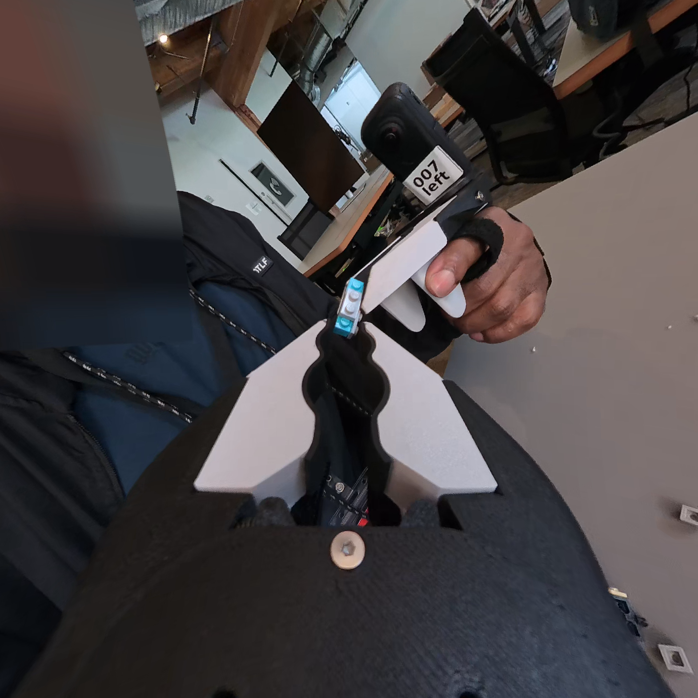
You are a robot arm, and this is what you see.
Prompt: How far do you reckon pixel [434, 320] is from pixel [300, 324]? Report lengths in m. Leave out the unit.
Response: 0.148

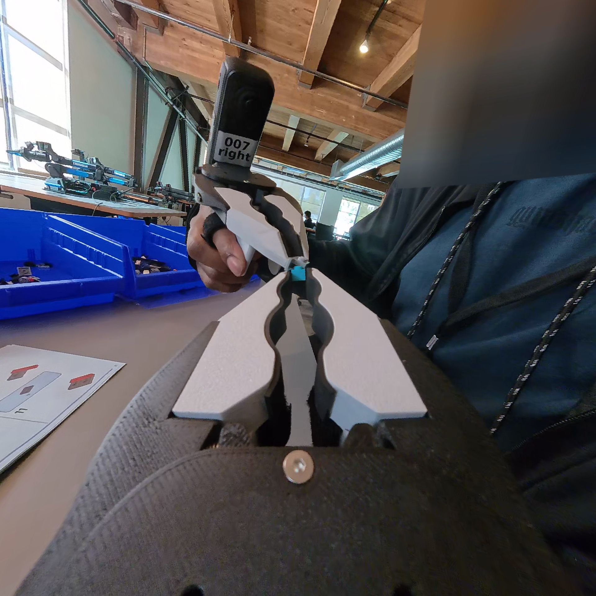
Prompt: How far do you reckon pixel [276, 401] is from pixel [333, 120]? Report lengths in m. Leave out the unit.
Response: 5.455

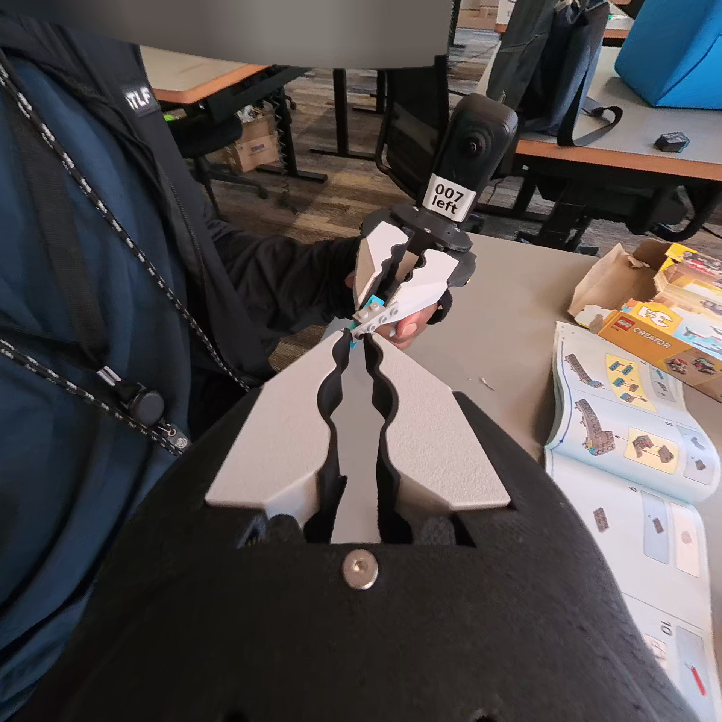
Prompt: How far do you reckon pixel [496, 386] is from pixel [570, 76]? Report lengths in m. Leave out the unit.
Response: 0.755

